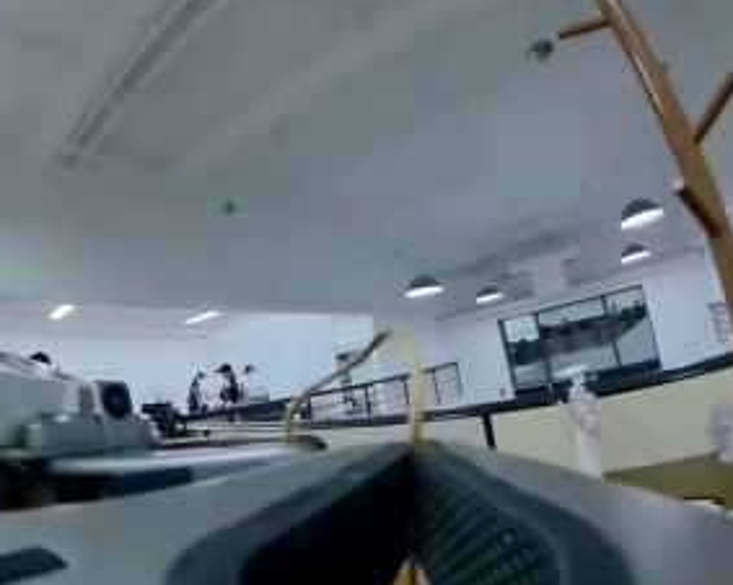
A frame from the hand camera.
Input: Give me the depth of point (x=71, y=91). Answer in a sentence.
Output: Point (x=71, y=91) is at a depth of 244.9 cm.
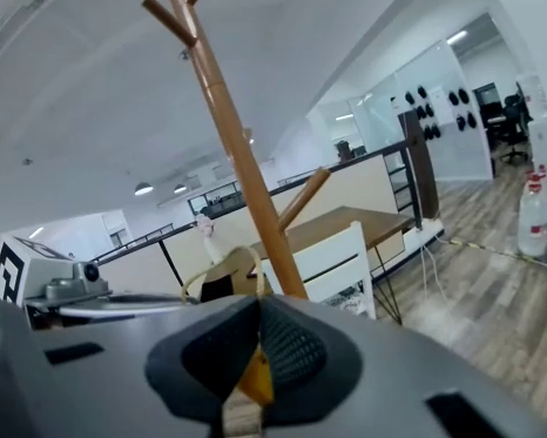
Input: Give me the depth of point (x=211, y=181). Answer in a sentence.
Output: Point (x=211, y=181) is at a depth of 620.0 cm.
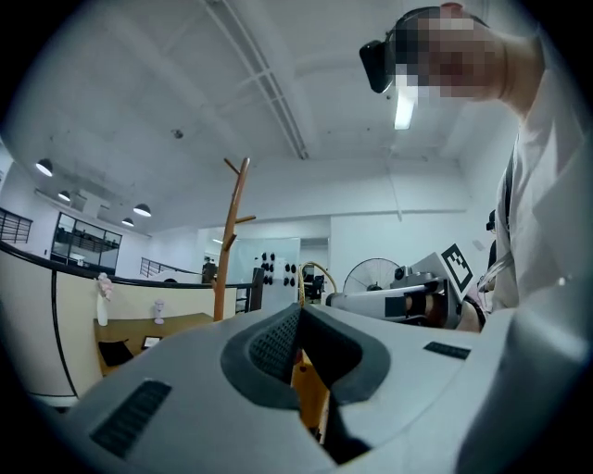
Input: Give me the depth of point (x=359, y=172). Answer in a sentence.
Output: Point (x=359, y=172) is at a depth of 218.6 cm.
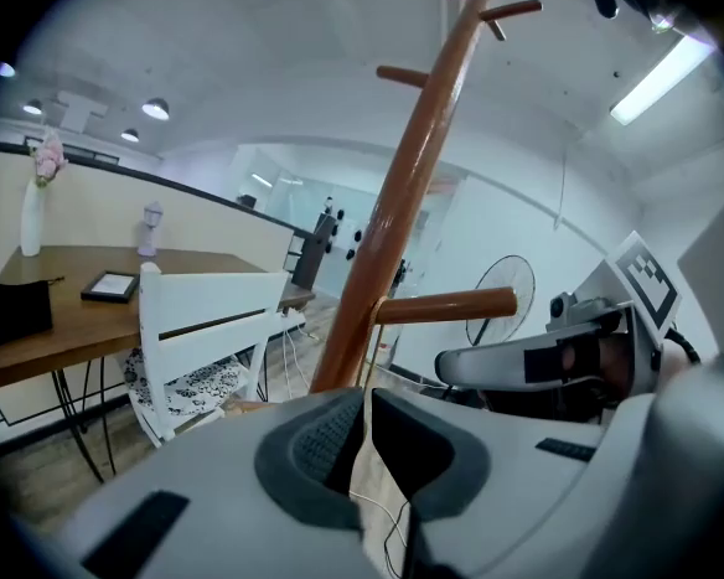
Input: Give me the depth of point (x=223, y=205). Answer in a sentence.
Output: Point (x=223, y=205) is at a depth of 79.5 cm.
